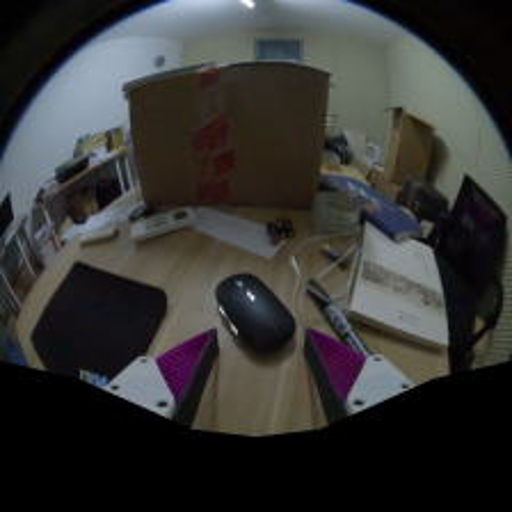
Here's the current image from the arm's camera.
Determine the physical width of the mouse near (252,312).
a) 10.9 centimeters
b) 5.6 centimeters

b

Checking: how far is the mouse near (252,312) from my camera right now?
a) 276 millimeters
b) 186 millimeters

b

